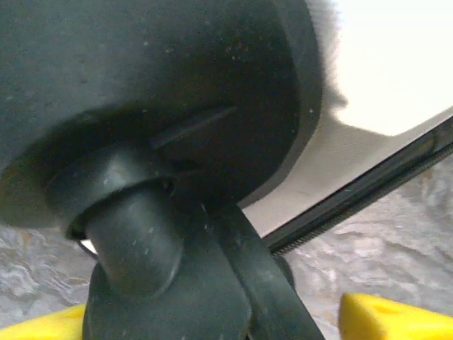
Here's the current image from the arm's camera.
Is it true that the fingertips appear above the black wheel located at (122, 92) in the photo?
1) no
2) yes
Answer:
1)
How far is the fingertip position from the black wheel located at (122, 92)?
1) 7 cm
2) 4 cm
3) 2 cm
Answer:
1)
